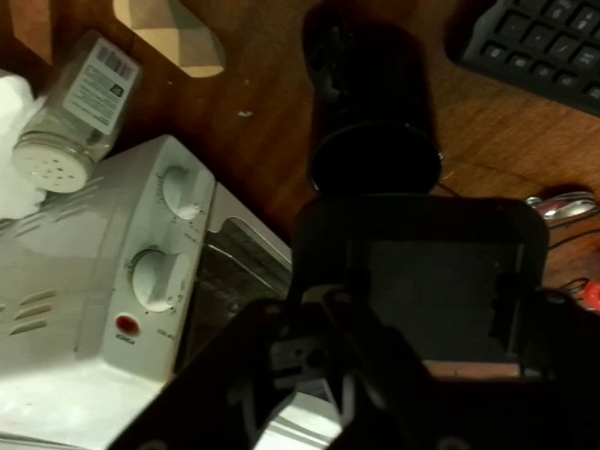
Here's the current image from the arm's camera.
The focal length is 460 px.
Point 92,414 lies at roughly 34.7 centimetres from the camera.
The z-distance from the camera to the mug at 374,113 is 24.8 centimetres.
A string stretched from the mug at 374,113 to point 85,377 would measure 22.3 centimetres.
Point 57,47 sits 31.7 centimetres from the camera.
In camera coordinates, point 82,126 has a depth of 28.0 centimetres.
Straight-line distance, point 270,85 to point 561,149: 24.6 centimetres.
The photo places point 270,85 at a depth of 34.3 centimetres.
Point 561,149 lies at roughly 37.1 centimetres from the camera.
